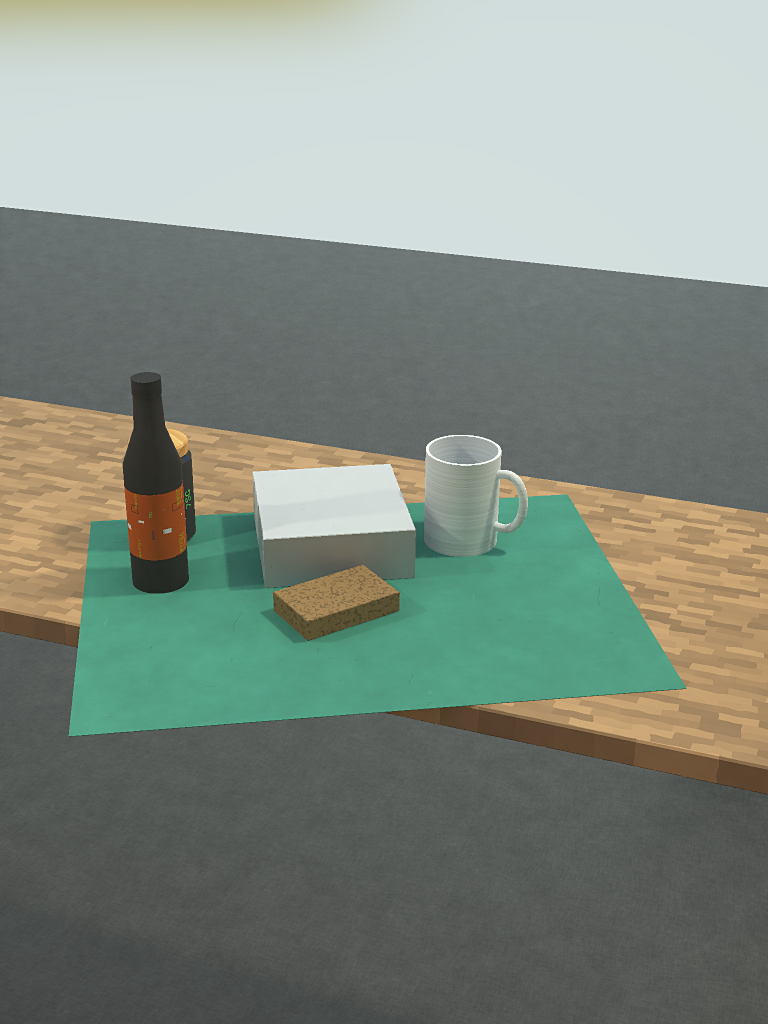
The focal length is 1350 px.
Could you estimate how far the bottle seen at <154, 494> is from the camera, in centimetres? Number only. 137
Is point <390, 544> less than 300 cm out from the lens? yes
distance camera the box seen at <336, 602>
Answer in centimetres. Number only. 136
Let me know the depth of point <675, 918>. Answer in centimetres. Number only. 232
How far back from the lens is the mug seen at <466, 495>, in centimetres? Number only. 147
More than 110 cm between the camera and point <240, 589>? yes
